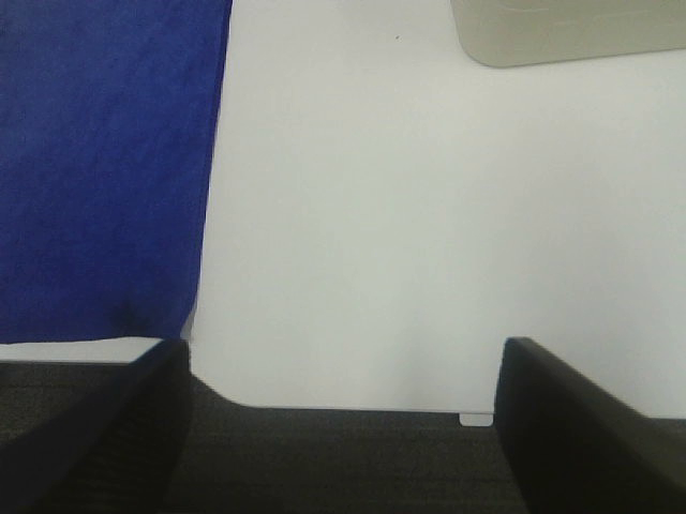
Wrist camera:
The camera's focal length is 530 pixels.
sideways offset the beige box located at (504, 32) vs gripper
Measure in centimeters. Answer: right: 11.3 centimeters
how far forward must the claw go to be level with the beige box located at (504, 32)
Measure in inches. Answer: 11.0 inches
